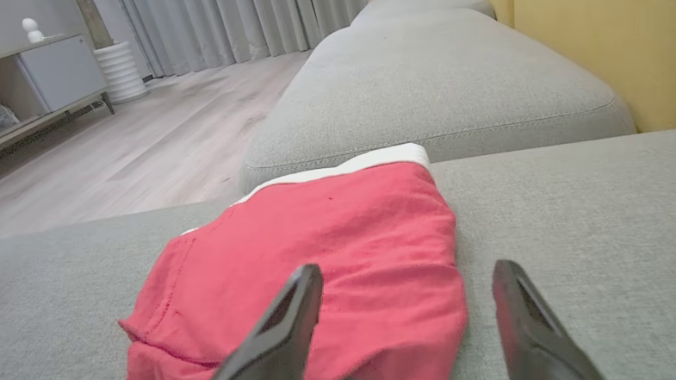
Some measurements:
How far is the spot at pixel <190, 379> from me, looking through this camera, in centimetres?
roughly 18.0 centimetres
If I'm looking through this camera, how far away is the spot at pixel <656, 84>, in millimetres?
roughly 500 millimetres
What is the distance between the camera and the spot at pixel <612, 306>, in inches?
roughly 6.9 inches
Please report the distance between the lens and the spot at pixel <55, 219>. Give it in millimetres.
roughly 1570 millimetres
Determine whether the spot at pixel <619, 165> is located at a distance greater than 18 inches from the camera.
no
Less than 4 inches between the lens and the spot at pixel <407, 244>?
no
